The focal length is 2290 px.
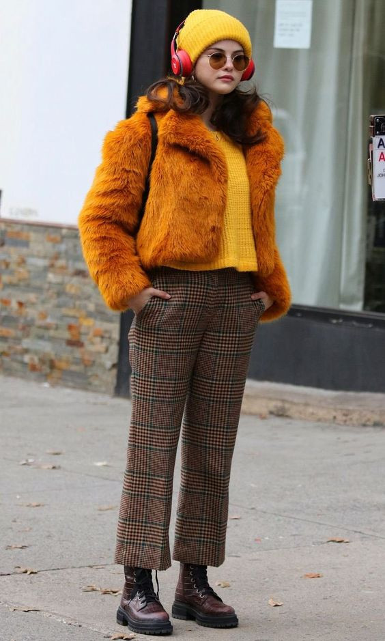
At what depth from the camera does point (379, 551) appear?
31.8 ft

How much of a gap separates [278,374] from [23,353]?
115 inches

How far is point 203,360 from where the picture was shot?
303 inches

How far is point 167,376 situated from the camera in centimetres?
757

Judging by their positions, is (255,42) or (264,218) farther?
(255,42)

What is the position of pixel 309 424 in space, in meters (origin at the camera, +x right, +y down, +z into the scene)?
(0.77, 0.68, 14.99)

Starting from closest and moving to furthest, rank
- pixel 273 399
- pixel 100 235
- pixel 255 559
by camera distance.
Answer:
1. pixel 100 235
2. pixel 255 559
3. pixel 273 399

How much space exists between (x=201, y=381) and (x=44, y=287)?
400 inches

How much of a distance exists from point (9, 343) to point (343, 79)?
3.85m

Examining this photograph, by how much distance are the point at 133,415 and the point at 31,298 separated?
34.2 feet

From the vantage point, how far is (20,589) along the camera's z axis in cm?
843

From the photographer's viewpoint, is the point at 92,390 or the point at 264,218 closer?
the point at 264,218

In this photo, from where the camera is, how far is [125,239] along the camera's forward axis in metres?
7.49

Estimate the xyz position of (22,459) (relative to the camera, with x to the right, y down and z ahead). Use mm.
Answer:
(-958, 786, 12915)

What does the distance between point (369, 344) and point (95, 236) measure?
8000 millimetres

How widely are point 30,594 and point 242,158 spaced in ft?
5.95

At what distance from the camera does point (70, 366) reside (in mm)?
17621

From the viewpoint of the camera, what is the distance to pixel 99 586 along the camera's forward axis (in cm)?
860

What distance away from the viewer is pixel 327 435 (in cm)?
1436

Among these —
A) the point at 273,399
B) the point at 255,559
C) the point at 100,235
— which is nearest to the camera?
the point at 100,235

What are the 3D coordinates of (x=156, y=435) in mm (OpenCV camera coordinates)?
(-120, 385, 7630)

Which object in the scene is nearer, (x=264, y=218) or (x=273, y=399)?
(x=264, y=218)

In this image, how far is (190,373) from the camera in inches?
303
